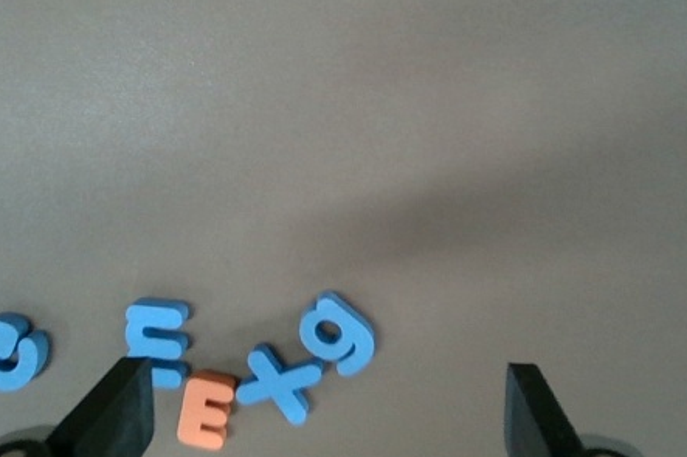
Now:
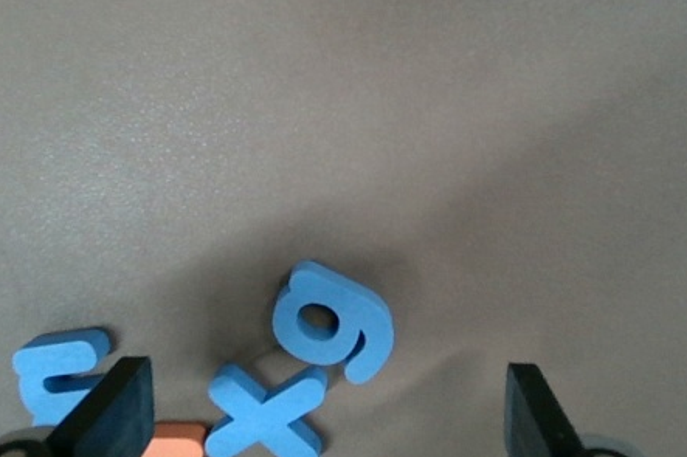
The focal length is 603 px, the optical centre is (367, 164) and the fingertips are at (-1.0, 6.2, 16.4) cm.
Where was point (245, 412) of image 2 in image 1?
[266, 377]
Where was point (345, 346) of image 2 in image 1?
[341, 350]
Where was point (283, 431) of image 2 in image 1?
[287, 394]
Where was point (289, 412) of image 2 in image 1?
[294, 383]
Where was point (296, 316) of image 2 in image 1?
[315, 325]
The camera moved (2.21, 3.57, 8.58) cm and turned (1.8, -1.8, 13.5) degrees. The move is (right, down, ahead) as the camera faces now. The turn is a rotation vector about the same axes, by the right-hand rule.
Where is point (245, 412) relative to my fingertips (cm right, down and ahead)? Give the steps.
Match in image 1: (266, 377)
Lens distortion: small
With the camera's turn undone = (266, 377) rotated by (-1.8, 1.8, -13.5) degrees = (339, 413)
Shift in x = 339 - 245 = 94 px
Pixels from centre = 339 - 367 = -28 px
Depth = (focal length * move right - pixels from centre * move ahead) / shift = (603 * 2.21 - (-28) * 8.58) / 94 = (1332.63 - (-240.24)) / 94 = 1572.87 / 94 = 16.7 cm
Right of the camera = (x - centre x) * depth / focal length = (245 - 367) * 16.7 / 603 = -3.4 cm
Down from the camera = (y - centre y) * depth / focal length = (412 - 164) * 16.7 / 603 = 6.9 cm
From the fingertips = (right, down, depth) - fingertips = (-3.4, 6.9, 16.7) - (-1.0, 6.2, 16.4) = (-2.4, 0.7, 0.3) cm
Between the fingers? maybe
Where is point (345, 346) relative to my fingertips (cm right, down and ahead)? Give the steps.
Match in image 1: (341, 350)
Lens distortion: small
With the camera's turn undone = (341, 350) rotated by (-1.8, 1.8, -13.5) degrees = (406, 370)
Shift in x = 406 - 345 = 61 px
Pixels from centre = 406 - 367 = 39 px
Depth = (focal length * move right - pixels from centre * move ahead) / shift = (603 * 2.21 - 39 * 8.58) / 61 = (1332.63 - 334.62) / 61 = 998.01 / 61 = 16.4 cm
Right of the camera = (x - centre x) * depth / focal length = (345 - 367) * 16.4 / 603 = -0.6 cm
Down from the camera = (y - centre y) * depth / focal length = (346 - 164) * 16.4 / 603 = 4.9 cm
From the fingertips = (right, down, depth) - fingertips = (-0.6, 4.9, 16.4) - (-1.0, 6.2, 16.4) = (0.4, -1.3, 0.0) cm
Between the fingers? maybe
